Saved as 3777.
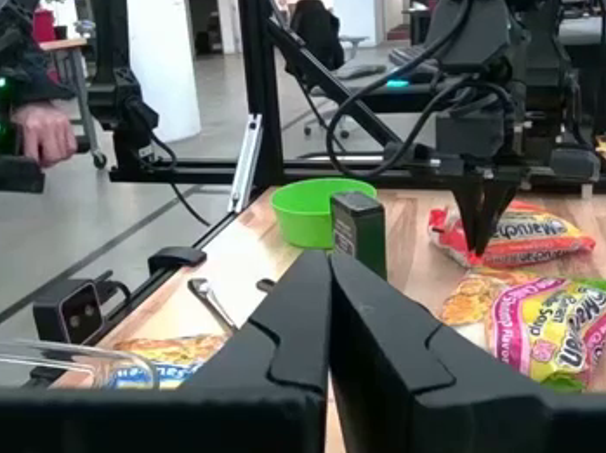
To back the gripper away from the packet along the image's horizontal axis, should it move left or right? left
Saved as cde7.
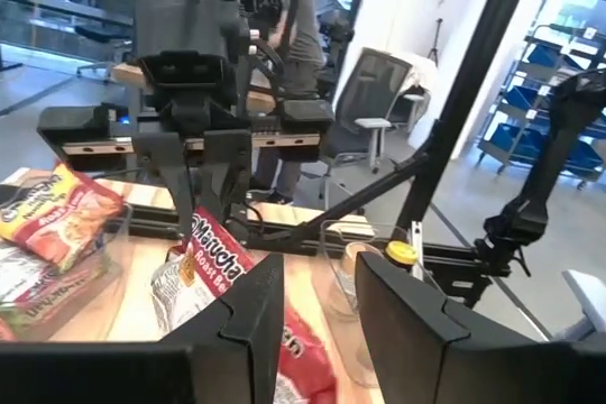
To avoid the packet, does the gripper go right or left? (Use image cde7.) right
